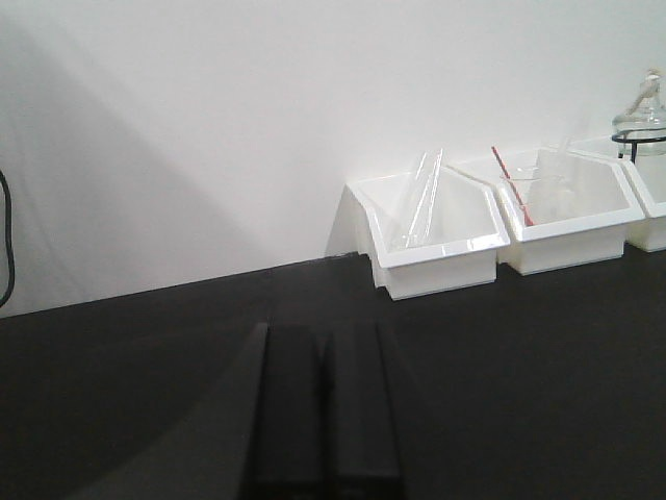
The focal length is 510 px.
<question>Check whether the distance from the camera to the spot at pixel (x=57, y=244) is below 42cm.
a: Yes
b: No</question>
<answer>b</answer>
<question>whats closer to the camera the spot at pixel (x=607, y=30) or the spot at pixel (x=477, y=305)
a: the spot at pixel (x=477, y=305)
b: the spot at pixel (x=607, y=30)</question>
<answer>a</answer>
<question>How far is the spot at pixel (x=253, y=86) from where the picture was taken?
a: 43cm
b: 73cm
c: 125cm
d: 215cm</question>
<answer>b</answer>
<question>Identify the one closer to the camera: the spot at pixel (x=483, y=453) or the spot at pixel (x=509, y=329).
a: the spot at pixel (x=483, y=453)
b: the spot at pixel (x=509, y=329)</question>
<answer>a</answer>
